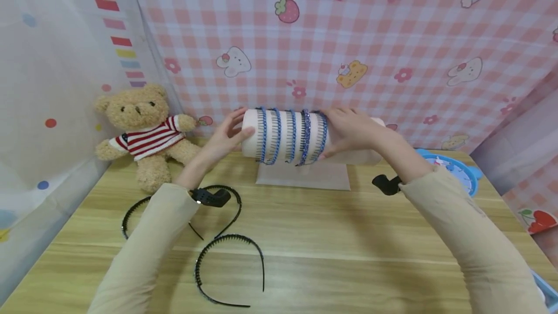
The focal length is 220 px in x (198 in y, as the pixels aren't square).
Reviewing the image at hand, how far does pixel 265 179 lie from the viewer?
54.7 cm

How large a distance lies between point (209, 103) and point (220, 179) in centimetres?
21.6

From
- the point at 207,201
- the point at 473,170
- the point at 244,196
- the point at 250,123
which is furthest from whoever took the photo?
the point at 473,170

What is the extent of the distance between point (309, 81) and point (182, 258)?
0.496 m

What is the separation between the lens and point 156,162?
20.56 inches

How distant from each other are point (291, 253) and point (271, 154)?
220 millimetres

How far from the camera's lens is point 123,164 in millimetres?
575

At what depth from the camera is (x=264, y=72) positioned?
0.496m

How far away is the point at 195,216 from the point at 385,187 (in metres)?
0.389

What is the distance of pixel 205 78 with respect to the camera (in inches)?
19.58

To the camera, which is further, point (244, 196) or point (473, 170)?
point (473, 170)

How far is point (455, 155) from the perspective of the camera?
0.651 metres

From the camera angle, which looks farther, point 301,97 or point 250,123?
point 301,97

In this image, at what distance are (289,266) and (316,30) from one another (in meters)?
0.510

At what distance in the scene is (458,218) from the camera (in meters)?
0.262

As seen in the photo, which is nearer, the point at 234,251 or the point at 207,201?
the point at 207,201

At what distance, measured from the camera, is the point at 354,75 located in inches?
19.12

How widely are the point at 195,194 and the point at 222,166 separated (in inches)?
9.09

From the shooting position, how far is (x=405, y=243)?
0.450 metres

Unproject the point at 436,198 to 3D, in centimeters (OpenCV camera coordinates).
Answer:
(19.3, 5.8, 27.1)

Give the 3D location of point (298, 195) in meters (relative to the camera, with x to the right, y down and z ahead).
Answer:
(0.041, 0.105, 0.531)

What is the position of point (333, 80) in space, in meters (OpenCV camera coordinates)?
(0.119, -0.193, 0.497)

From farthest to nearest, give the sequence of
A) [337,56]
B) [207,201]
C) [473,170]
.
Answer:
[473,170] → [337,56] → [207,201]
